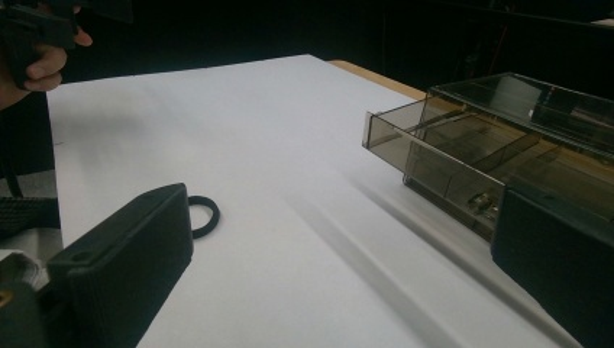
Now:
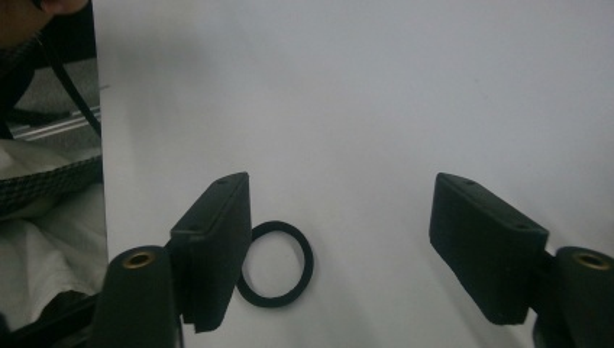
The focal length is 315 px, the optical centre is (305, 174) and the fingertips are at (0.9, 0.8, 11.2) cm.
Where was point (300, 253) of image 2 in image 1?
[210, 212]
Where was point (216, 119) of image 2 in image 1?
[151, 156]
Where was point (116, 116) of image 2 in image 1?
[69, 159]
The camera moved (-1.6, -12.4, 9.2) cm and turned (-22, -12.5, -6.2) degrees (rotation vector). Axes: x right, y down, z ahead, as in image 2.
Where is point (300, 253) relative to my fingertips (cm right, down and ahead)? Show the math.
Same point in image 1: (210, 212)
Lens distortion: small
With the camera's turn undone = (210, 212) rotated by (22, 12.5, 6.2) degrees = (283, 83)
Disparity in y = 83 - 253 = -170 px
Pixels from centre = 83 - 174 = -91 px
Depth = (focal length × move down - pixels from centre × move ahead) / disparity = (315 × (-12.4) - (-91) × 9.2) / (-170) = (-3906 - (-837.2)) / (-170) = -3068.8 / (-170) = 18.1 cm
Right of the camera = (x - centre x) × depth / focal length = (300 - 305) × 18.1 / 315 = -0.3 cm
Down from the camera = (y - centre y) × depth / focal length = (253 - 174) × 18.1 / 315 = 4.5 cm
From the fingertips = (right, down, depth) - fingertips = (-0.3, 4.5, 18.1) - (0.9, 0.8, 11.2) = (-1.2, 3.7, 6.9) cm
Would closing now pinch that exact spot? no
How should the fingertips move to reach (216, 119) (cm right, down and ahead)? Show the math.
Same point in image 1: (151, 156)
Lens distortion: small
With the camera's turn undone = (151, 156) rotated by (22, 12.5, 6.2) degrees = (228, 18)
Disparity in y = 18 - 119 = -101 px
Pixels from centre = 18 - 174 = -156 px
Depth = (focal length × move down - pixels from centre × move ahead) / disparity = (315 × (-12.4) - (-156) × 9.2) / (-101) = (-3906 - (-1435.2)) / (-101) = -2470.8 / (-101) = 24.5 cm
Right of the camera = (x - centre x) × depth / focal length = (216 - 305) × 24.5 / 315 = -6.9 cm
Down from the camera = (y - centre y) × depth / focal length = (119 - 174) × 24.5 / 315 = -4.3 cm
From the fingertips = (right, down, depth) - fingertips = (-6.9, -4.3, 24.5) - (0.9, 0.8, 11.2) = (-7.8, -5.1, 13.3) cm
Would closing now pinch that exact spot? no
